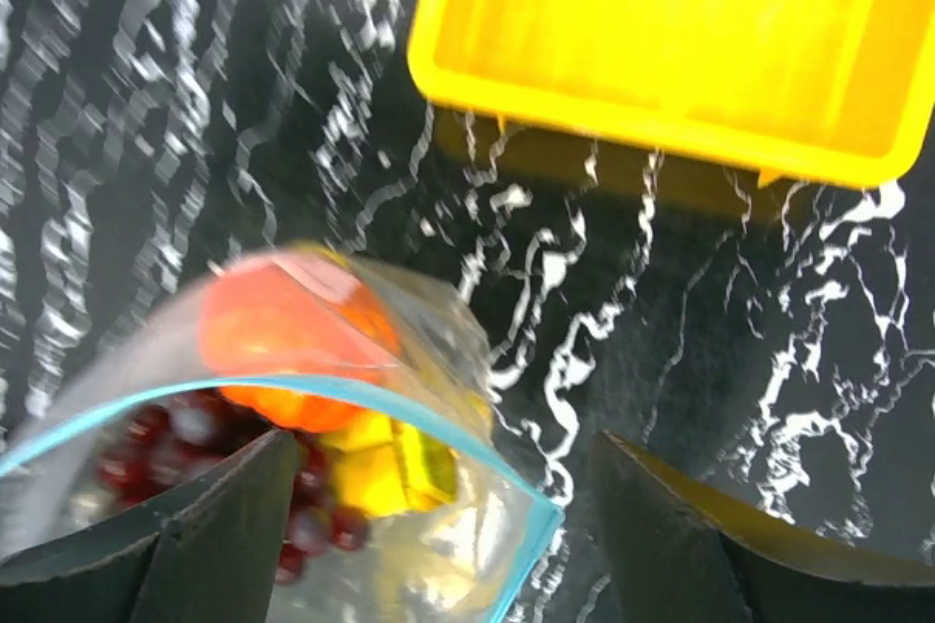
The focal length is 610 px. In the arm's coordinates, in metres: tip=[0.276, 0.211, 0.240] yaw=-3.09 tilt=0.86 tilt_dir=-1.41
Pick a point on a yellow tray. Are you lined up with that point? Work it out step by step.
Yellow tray: at (778, 81)
Going straight down, the gripper lands at: (492, 391)
Error right in the picture: about 0.163 m
Error up in the picture: about 0.175 m
Picture right, in the arm's axes = (cos(yaw), sin(yaw)) = (cos(-3.09), sin(-3.09)) = (-0.999, -0.052)
Picture up, in the arm's axes = (-sin(yaw), cos(yaw)) = (0.052, -0.999)
Move = error right * picture right + error up * picture up = 0.163 * (-0.999, -0.052) + 0.175 * (0.052, -0.999) = (-0.154, -0.183) m
Goal = tip + move = (0.276, 0.211) + (-0.154, -0.183) = (0.122, 0.028) m
Distance to move = sqrt((-0.154)^2 + (-0.183)^2) = 0.239 m
Lined up (within 0.02 m)? 0.239 >= 0.02, so no
